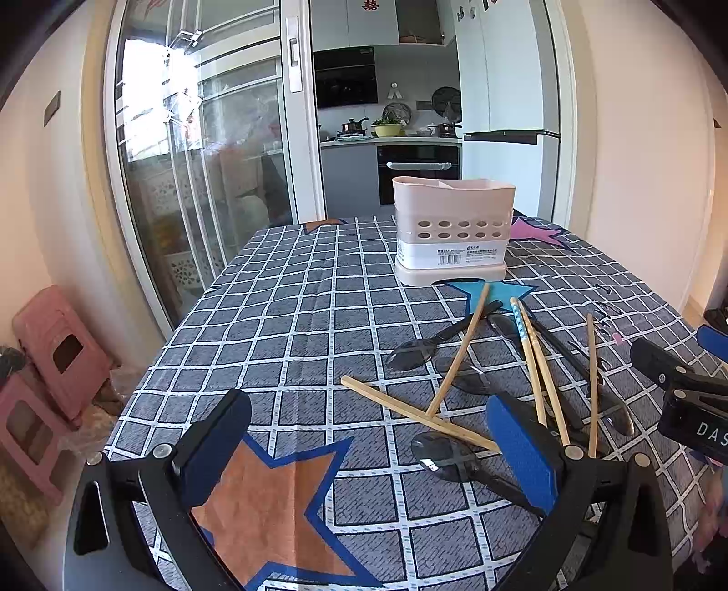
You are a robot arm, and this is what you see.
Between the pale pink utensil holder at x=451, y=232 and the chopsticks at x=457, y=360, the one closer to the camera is the chopsticks.
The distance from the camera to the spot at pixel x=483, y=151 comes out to 40.1 in.
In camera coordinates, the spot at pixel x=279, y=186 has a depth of 26.1 in.
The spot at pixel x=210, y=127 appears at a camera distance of 20.5 in.
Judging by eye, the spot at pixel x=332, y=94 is 72.5 in from the camera.
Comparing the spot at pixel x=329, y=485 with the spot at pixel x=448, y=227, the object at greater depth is the spot at pixel x=448, y=227.
